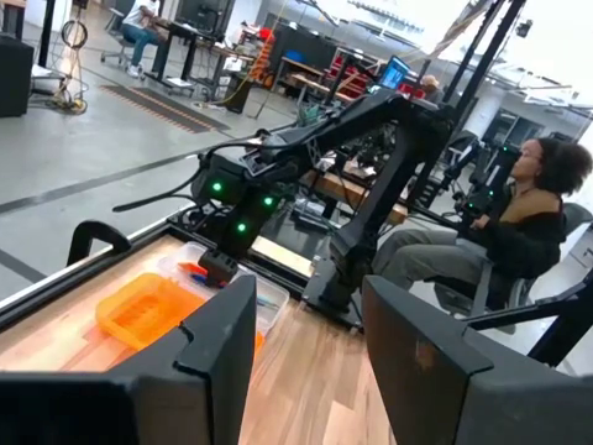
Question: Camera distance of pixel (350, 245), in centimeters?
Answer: I'd estimate 72.9 centimeters.

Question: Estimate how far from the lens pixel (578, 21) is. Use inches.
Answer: Close to 177.4 inches.

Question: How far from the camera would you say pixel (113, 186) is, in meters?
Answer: About 2.910 meters.

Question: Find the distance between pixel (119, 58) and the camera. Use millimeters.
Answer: I'd say 6087 millimeters.

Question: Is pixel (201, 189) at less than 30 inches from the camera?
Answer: Yep.

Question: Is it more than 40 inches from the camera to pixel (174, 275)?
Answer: Nope.

